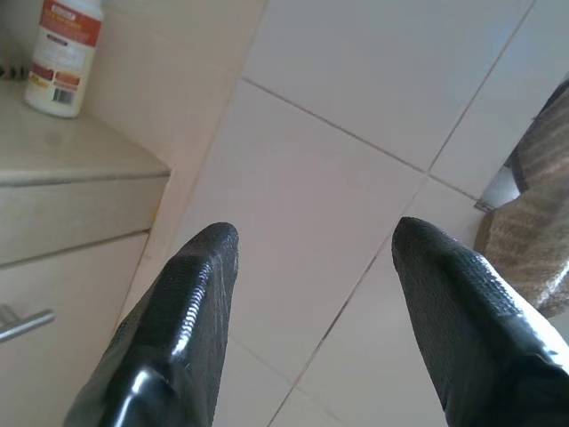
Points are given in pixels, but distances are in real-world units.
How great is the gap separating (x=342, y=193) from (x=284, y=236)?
0.071 metres

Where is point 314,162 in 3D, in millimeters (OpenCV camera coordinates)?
(27, -43, 337)

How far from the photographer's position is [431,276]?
75 mm

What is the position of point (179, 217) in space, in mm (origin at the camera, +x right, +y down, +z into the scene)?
(-121, 10, 410)

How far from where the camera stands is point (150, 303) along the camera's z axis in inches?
2.41

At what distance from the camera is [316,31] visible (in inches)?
12.71

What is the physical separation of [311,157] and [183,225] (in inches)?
6.73

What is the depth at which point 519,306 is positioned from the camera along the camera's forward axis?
6.0 centimetres

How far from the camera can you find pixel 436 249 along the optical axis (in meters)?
0.077

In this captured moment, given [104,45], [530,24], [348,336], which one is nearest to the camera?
[530,24]

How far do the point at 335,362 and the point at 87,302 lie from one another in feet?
0.895

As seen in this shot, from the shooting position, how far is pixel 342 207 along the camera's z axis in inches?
13.03

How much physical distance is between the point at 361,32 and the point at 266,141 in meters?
0.128

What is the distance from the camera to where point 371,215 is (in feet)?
1.056

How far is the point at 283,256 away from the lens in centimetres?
35.8

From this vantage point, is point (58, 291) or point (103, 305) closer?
point (58, 291)

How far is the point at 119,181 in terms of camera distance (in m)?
0.338

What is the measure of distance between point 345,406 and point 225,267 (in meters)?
0.328

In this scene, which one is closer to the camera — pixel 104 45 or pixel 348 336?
pixel 348 336

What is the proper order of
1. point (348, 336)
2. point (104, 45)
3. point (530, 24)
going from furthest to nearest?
point (104, 45)
point (348, 336)
point (530, 24)

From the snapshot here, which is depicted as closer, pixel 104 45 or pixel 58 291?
pixel 58 291

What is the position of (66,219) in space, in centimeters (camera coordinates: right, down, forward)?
(-18.5, 0.9, 30.3)

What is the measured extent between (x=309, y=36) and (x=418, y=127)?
5.03 inches
